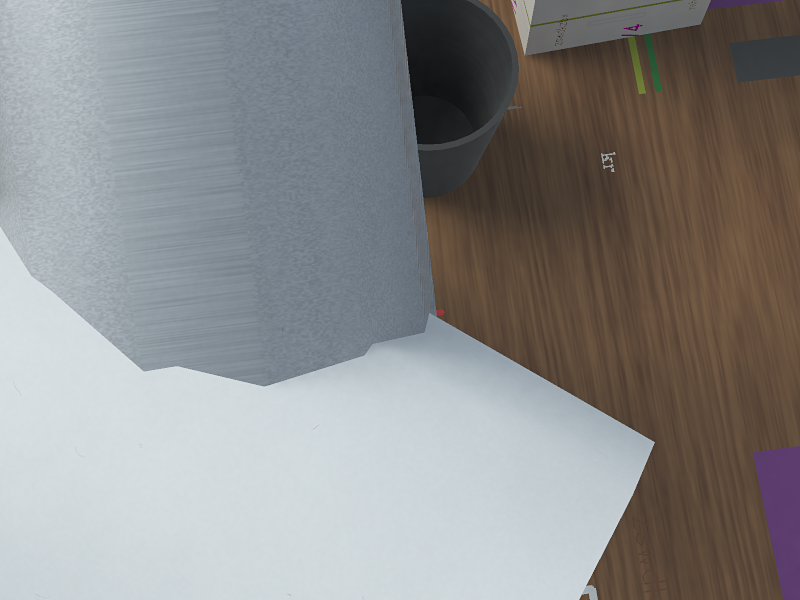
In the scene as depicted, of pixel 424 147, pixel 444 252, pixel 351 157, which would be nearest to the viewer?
pixel 351 157

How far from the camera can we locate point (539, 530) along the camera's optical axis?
0.195m

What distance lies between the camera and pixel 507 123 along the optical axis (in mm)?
763

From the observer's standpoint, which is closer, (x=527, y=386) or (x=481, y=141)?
(x=527, y=386)

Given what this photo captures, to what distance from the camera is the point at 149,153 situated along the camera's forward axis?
0.642 feet

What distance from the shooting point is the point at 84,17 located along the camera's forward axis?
194 millimetres

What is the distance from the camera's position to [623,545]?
695mm

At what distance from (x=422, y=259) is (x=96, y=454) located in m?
0.062

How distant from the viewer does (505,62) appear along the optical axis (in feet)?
2.244

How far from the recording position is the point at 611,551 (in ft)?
2.276

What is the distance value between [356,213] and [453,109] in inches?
22.12

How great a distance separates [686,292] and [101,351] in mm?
568

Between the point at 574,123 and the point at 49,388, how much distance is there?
593 millimetres

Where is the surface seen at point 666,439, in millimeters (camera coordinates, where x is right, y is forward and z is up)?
(134, 711, -70)

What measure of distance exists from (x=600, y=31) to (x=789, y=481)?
0.258 metres

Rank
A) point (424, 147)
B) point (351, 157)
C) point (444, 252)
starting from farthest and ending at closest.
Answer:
point (444, 252) → point (424, 147) → point (351, 157)

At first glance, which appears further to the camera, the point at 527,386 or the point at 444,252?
the point at 444,252

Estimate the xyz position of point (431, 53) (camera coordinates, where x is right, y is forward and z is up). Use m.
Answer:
(0.016, 0.728, 0.127)

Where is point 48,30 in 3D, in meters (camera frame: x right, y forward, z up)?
(-0.049, 0.196, 0.037)

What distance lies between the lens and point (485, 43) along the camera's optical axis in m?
0.698

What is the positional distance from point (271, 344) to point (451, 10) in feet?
1.696

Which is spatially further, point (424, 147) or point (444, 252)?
point (444, 252)

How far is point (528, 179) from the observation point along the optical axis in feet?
2.472
